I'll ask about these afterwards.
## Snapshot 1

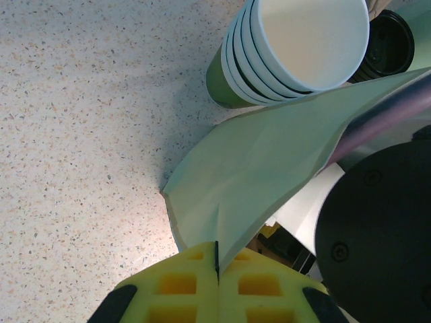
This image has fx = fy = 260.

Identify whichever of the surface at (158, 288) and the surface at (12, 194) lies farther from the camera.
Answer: the surface at (12, 194)
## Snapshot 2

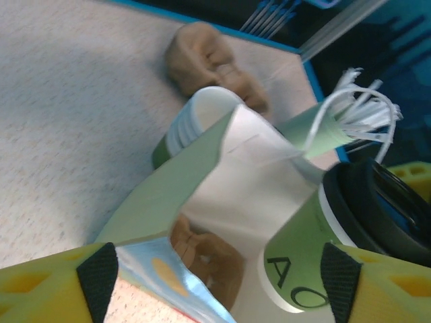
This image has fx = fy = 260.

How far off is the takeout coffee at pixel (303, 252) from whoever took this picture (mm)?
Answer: 182 mm
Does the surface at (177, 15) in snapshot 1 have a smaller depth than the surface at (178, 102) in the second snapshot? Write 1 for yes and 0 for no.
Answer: 1
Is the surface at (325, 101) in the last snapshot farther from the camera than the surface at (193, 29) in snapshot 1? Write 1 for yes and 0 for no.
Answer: 1
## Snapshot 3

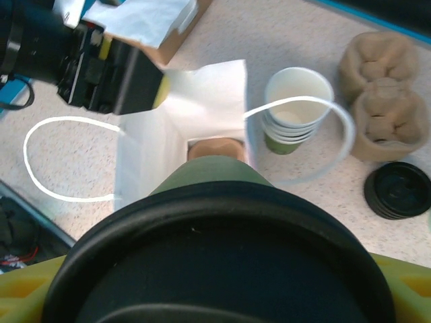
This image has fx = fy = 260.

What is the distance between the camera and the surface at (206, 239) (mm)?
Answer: 61 mm
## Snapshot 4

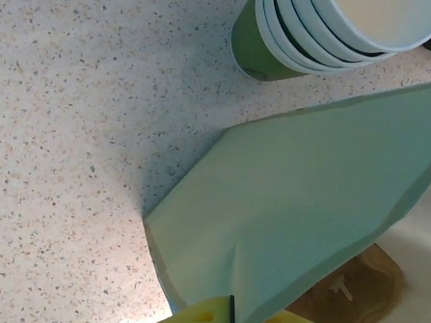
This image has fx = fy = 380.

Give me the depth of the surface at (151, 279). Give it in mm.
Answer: 326 mm
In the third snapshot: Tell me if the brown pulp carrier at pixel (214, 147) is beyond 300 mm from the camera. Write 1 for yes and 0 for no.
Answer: 1
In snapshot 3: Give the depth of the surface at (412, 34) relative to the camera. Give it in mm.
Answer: 553 mm
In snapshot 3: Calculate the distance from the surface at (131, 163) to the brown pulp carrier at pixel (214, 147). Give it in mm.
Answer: 220 mm
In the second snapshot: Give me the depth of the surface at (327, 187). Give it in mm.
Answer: 165 mm
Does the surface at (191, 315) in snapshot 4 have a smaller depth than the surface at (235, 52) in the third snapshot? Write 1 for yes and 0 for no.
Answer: 1
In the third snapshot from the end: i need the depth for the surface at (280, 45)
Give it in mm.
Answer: 813 mm
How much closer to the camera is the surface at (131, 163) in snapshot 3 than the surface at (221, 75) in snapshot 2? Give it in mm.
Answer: 175 mm
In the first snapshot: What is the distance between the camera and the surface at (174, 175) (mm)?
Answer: 296 mm
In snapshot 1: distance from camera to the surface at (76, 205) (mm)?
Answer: 287 mm
